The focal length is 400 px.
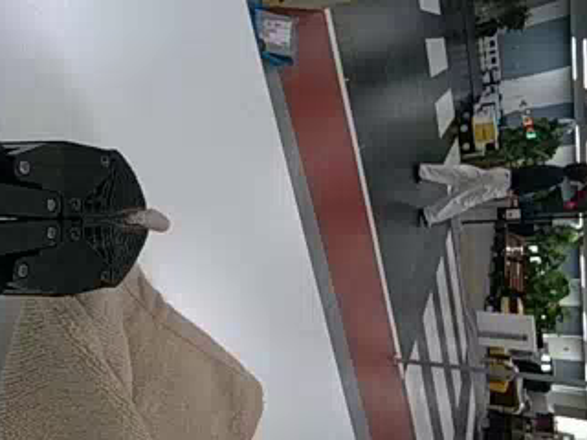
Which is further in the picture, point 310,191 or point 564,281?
point 564,281

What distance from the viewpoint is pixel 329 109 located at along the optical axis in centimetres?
266.9

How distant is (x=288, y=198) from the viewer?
50.0cm

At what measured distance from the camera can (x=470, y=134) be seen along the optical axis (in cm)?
802.1

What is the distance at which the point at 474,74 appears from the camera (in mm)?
10849

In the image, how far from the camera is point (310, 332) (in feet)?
1.716

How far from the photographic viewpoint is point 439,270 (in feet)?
17.486

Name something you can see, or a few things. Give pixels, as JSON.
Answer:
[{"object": "towel", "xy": [136, 365]}]

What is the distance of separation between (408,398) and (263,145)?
3.901 metres

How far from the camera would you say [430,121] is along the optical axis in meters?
5.573

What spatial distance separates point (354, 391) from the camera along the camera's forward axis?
267.6 cm

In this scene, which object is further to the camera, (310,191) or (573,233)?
(573,233)

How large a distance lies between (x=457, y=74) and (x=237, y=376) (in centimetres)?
916.9

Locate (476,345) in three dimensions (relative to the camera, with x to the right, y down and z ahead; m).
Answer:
(3.175, 2.197, 7.044)

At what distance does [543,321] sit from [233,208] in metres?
10.593

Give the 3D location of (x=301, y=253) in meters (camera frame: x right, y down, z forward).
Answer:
(0.010, 0.044, 0.517)

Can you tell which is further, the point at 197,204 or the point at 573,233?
the point at 573,233

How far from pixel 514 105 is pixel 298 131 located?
13021 mm
